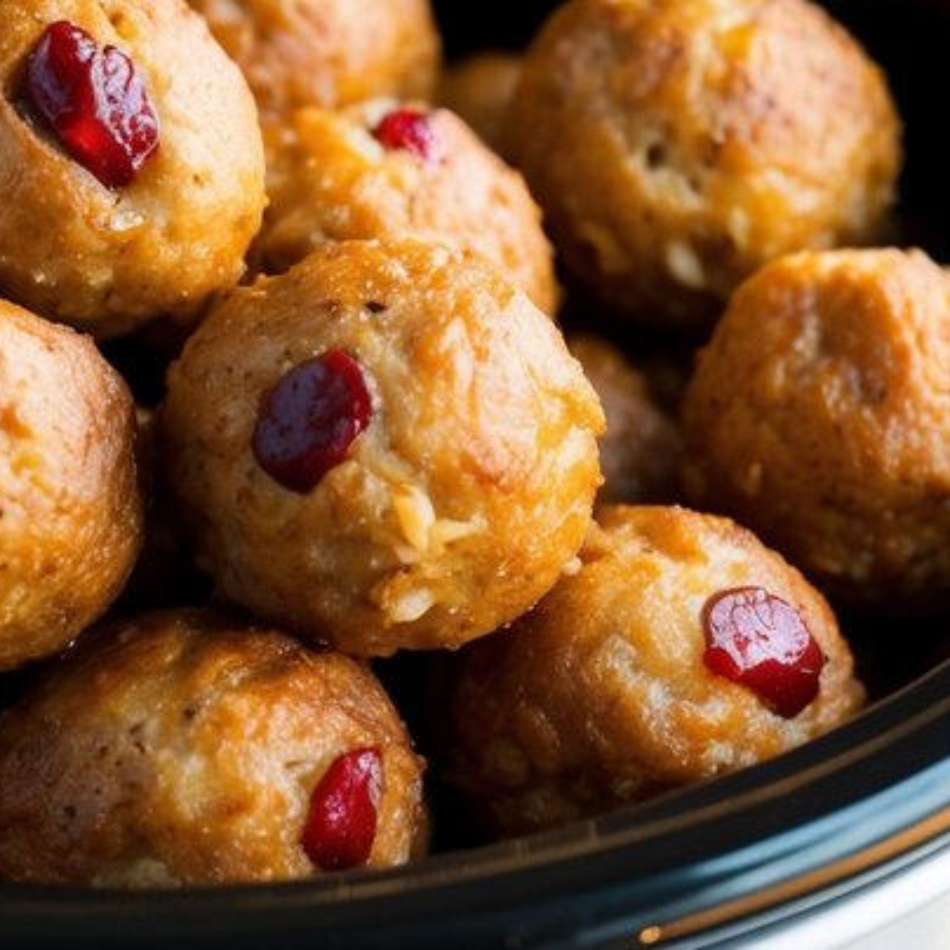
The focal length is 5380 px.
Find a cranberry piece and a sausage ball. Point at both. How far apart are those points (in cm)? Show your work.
Cranberry piece: at (88, 102), depth: about 54.7 cm
Sausage ball: at (198, 763), depth: about 53.6 cm
Offset in the image plane: about 6.8 cm
Depth offset = 54.7 - 53.6 = 1.1 cm
Total distance = sqrt(offset in the image plane^2 + depth offset^2) = sqrt(6.8^2 + 1.1^2) = 6.9 cm
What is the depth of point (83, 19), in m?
0.555
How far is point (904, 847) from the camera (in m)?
0.513
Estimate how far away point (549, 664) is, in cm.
55.6
